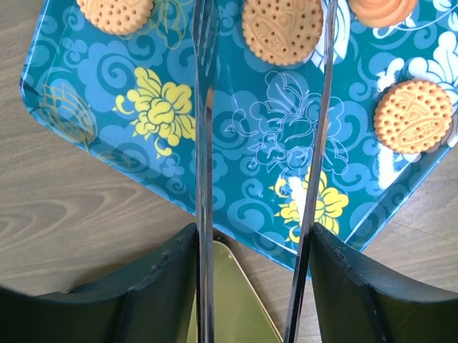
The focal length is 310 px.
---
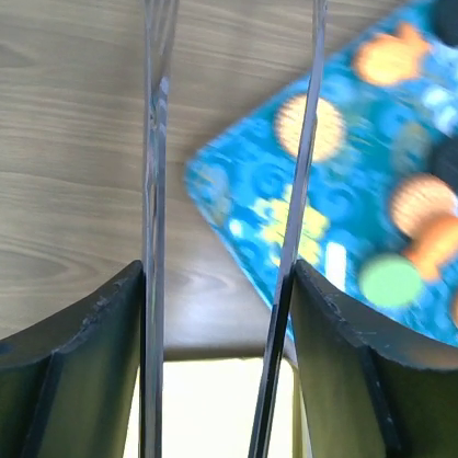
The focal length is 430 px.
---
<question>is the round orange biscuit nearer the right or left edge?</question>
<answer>Right</answer>
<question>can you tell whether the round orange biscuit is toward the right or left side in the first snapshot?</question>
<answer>Left</answer>
